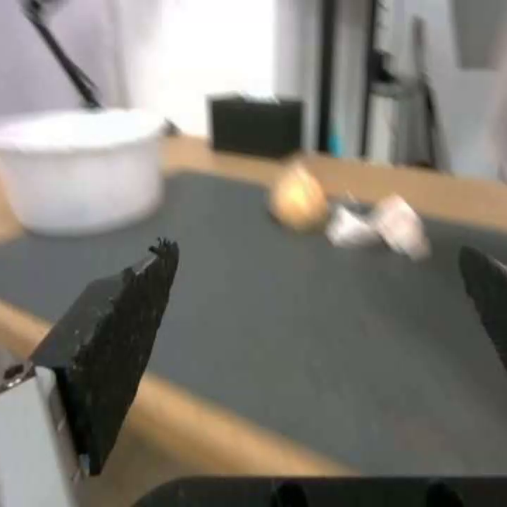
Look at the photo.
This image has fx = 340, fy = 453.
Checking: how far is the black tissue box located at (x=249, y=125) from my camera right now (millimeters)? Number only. 777
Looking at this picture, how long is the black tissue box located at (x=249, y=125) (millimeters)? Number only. 216
